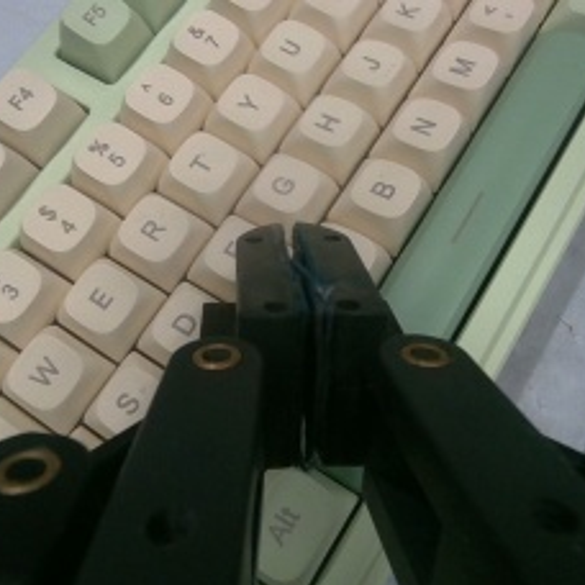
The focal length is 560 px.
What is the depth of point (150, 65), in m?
0.14
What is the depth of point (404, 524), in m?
0.07
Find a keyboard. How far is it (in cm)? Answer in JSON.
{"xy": [416, 121], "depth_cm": 12.5}
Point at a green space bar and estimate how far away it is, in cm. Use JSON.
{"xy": [437, 275], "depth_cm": 11.3}
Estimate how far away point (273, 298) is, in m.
0.09
